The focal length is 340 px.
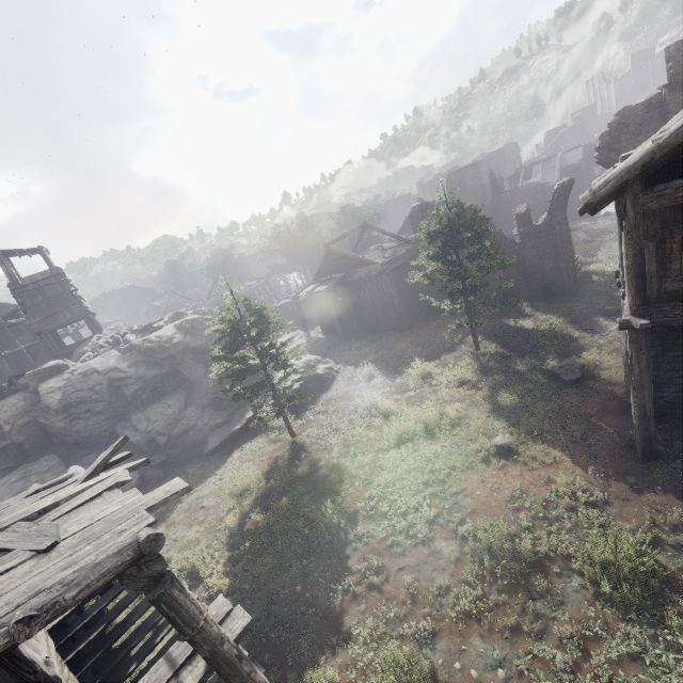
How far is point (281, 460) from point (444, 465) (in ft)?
24.2

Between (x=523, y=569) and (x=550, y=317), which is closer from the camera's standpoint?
(x=523, y=569)

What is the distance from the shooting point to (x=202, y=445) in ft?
61.1

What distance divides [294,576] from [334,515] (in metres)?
2.02

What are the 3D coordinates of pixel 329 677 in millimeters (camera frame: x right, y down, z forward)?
(-261, 7141, 7266)

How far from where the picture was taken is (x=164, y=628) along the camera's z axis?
782 centimetres

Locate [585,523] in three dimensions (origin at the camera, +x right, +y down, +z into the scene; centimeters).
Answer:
(613, 457, 858)

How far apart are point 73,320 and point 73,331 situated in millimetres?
9657

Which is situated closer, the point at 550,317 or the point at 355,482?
the point at 355,482

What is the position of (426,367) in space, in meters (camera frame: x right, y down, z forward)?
(4.67, 1.44, 18.78)

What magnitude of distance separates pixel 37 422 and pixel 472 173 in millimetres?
44953

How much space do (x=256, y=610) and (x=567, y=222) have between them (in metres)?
25.1

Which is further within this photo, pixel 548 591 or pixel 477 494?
pixel 477 494

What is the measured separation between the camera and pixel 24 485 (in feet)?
53.1

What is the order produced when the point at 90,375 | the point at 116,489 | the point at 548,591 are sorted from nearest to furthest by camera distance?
the point at 116,489 → the point at 548,591 → the point at 90,375

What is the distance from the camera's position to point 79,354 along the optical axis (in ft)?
79.6

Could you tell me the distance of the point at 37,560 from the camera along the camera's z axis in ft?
15.5

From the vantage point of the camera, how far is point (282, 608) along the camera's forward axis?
9117 mm

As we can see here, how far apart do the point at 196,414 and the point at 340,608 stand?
1360 centimetres

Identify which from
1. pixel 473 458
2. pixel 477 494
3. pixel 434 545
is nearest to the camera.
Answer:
pixel 434 545

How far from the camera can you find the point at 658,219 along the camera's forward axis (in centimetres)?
739

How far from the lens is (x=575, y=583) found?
24.6ft

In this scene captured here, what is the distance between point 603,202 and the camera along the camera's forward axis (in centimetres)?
772
